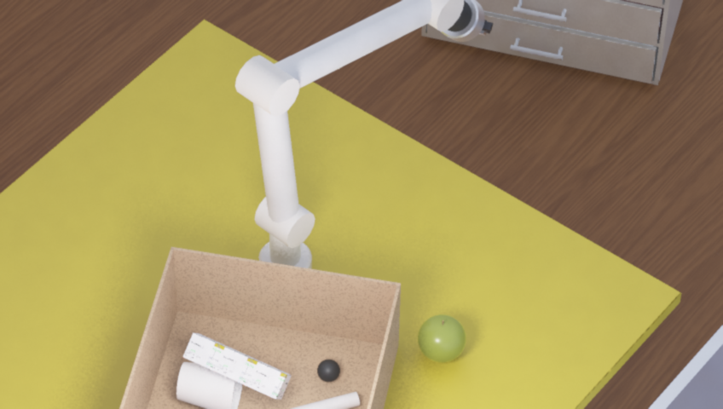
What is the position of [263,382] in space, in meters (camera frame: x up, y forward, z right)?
(-0.295, 4.451, -0.162)

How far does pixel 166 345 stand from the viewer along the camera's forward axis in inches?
183.44

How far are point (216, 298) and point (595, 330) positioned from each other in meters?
0.67

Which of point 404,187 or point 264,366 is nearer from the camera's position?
point 264,366

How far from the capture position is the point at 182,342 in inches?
183.69

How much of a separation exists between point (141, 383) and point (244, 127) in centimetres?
70.6

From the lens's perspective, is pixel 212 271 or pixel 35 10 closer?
pixel 212 271

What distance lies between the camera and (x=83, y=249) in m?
4.81

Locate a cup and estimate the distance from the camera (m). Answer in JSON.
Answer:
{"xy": [207, 388], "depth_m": 4.506}

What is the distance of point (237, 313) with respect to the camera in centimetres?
468.2

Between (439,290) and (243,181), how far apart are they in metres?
0.44

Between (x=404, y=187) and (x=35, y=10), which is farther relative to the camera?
(x=35, y=10)

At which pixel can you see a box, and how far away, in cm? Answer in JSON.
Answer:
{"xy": [237, 365], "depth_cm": 446.4}

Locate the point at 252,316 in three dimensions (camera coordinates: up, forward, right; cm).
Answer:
(-19.6, 468.1, -19.0)

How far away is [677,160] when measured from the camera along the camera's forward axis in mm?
5995

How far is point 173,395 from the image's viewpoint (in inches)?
180.63

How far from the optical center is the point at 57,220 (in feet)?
15.92

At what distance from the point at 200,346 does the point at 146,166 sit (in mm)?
568

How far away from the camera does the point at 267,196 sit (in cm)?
460.6
